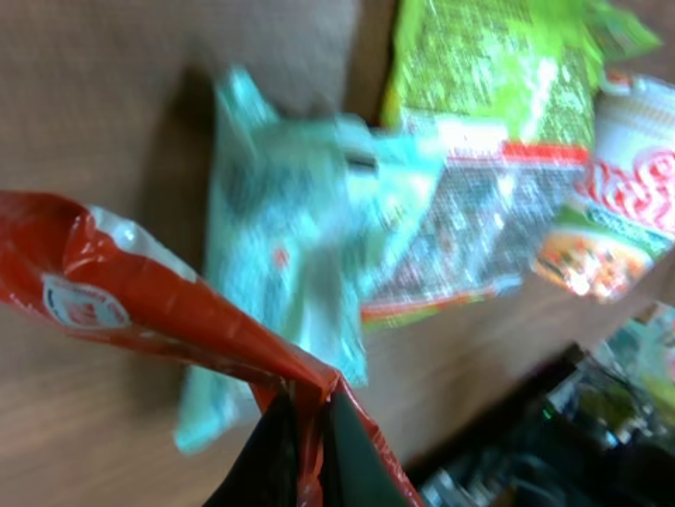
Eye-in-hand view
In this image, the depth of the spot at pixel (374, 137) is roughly 14 cm.
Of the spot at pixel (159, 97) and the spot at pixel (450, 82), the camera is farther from the spot at pixel (450, 82).
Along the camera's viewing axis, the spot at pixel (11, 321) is 12 cm out.
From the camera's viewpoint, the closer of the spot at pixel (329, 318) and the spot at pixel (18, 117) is the spot at pixel (18, 117).
